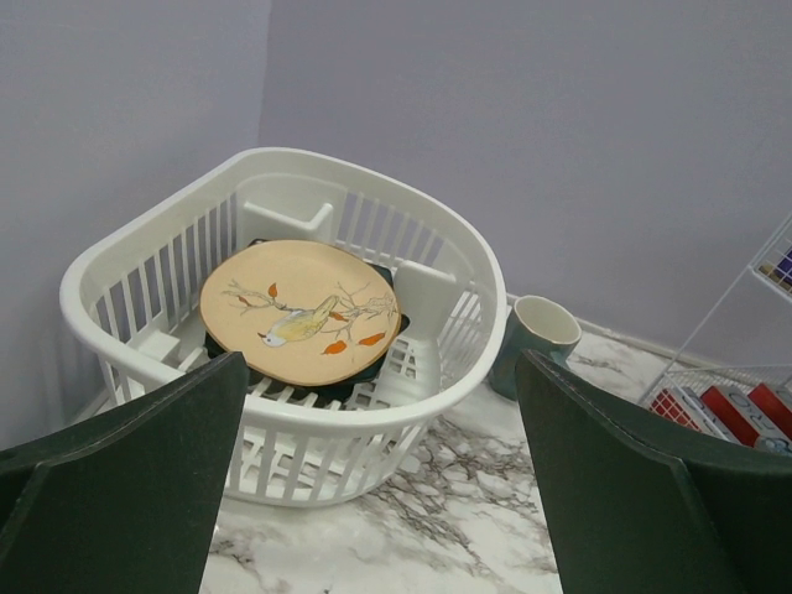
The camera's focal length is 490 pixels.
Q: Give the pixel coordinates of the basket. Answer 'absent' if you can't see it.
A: <470, 248>
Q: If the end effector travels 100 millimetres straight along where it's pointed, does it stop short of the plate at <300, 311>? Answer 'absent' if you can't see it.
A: Yes
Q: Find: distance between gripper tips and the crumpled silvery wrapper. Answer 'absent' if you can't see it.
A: absent
